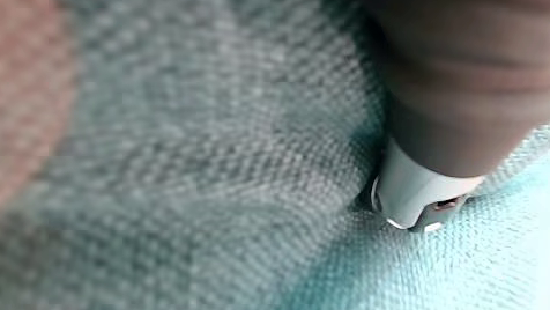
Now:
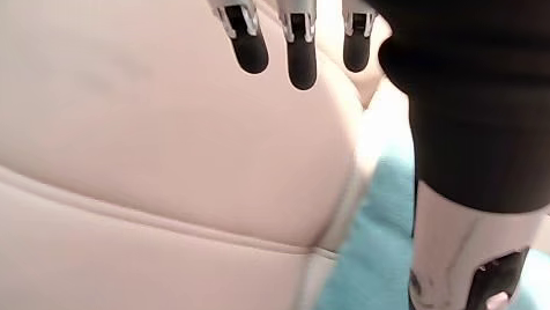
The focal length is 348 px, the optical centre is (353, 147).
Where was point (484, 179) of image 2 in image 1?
on the gripper
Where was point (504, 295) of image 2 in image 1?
on the gripper
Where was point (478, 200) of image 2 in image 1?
on the gripper
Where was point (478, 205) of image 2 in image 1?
on the gripper
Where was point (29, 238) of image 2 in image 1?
out of view
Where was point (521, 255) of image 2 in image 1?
on the gripper
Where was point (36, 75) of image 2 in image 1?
out of view
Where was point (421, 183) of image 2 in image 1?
on the gripper
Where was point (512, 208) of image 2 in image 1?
on the gripper
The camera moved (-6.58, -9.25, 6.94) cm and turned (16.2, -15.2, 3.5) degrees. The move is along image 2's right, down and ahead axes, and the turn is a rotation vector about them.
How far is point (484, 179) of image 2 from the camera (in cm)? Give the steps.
Match in image 1: it moves with the camera, so can't triangulate
Depth by eye ~ 6.7 cm
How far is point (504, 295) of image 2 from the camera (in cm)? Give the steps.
Match in image 1: it moves with the camera, so can't triangulate
Depth by eye ~ 8.3 cm
